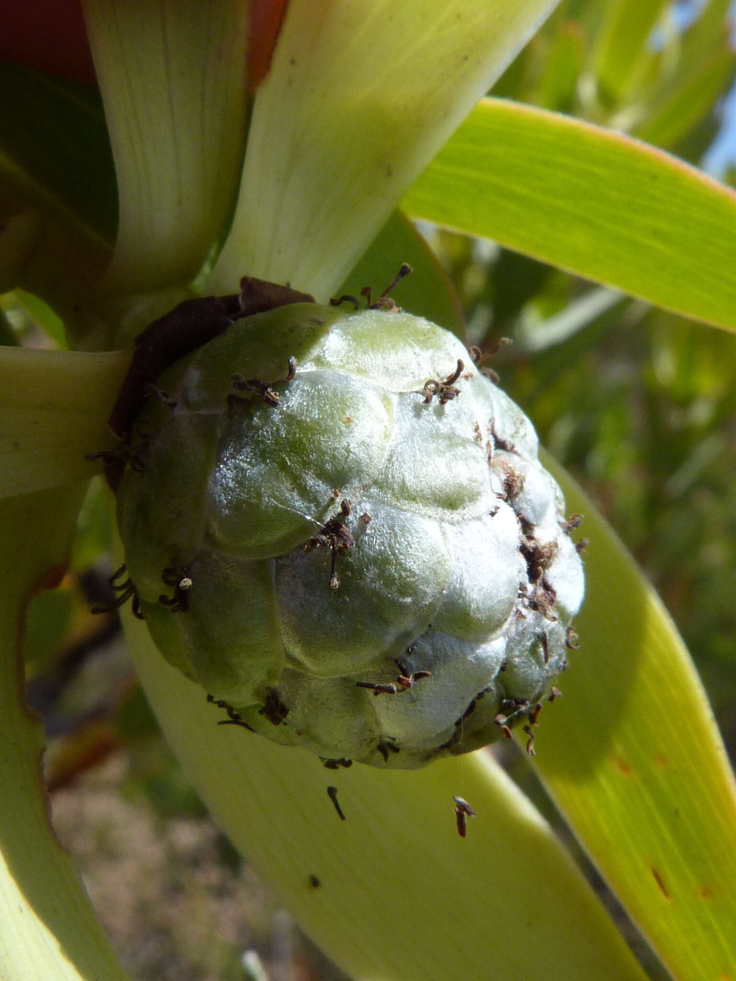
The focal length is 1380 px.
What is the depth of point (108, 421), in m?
0.10
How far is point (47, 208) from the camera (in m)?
0.11
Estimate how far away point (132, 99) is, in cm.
10.0
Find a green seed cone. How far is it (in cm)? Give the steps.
Position in the image: (350, 539)
Edges: (189, 358), (515, 723)
Span in pixels = sqrt((515 - 189)^2 + (723 - 358)^2) = 489 px
Physical span ≈ 3.3 cm
Distance = focal length * physical span / span in pixels = 1380 * 3.3 / 489 = 9.3 cm
